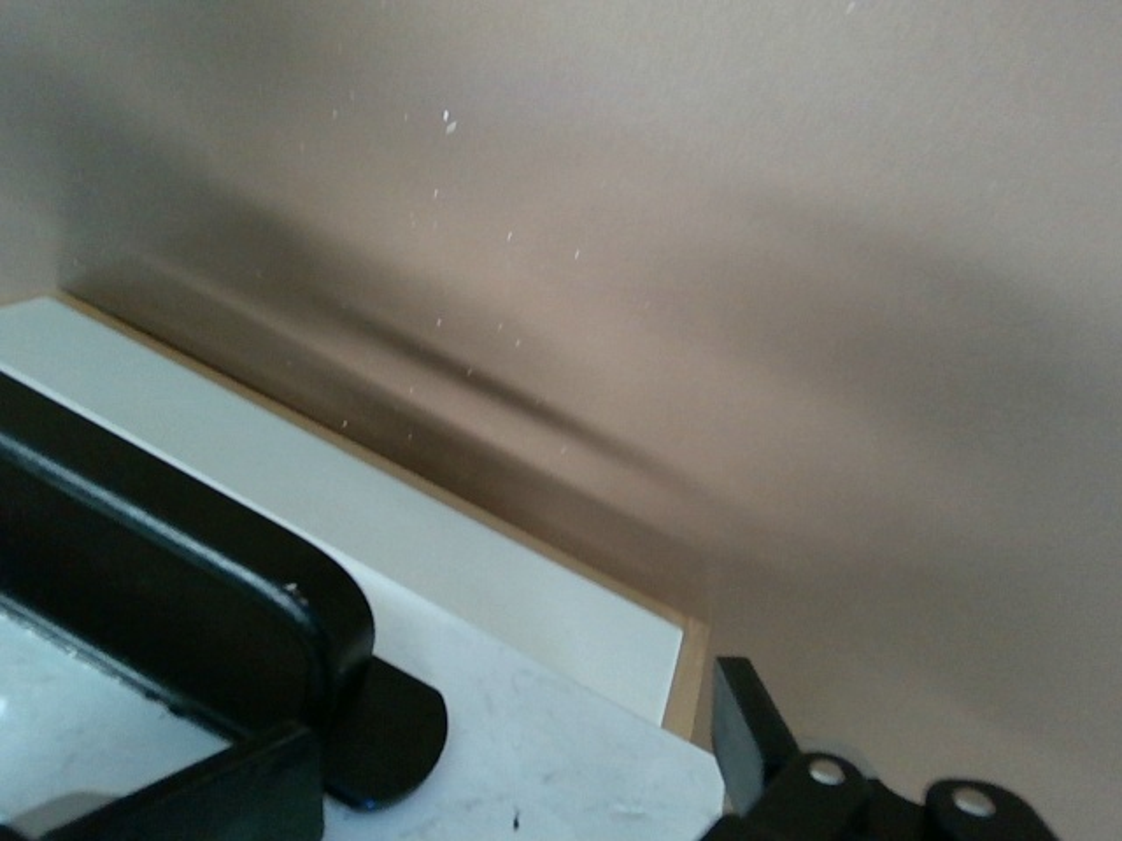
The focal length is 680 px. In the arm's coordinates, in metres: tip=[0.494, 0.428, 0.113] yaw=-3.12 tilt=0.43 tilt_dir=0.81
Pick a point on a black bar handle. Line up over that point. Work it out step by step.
Black bar handle: pixel (158, 577)
Where the gripper would land: (624, 463)
Gap right in the picture ≈ -0.073 m
Gap up in the picture ≈ 0.032 m (as if seen from straight overhead; perspective puts the point's pixel below the landing spot)
Picture right, in the arm's axes = (cos(yaw), sin(yaw)) = (cos(-3.12), sin(-3.12)) = (-1.000, -0.022)
Picture up, in the arm's axes = (-sin(yaw), cos(yaw)) = (0.022, -1.000)
Move = gap right * picture right + gap up * picture up = -0.073 * (-1.000, -0.022) + 0.032 * (0.022, -1.000) = (0.074, -0.030) m
Goal = tip + move = (0.494, 0.428) + (0.074, -0.030) = (0.568, 0.398) m
Length of the move = sqrt(0.074^2 + (-0.030)^2) = 0.080 m
Lined up to begin with (within 0.02 m)? 0.080 >= 0.02, so no
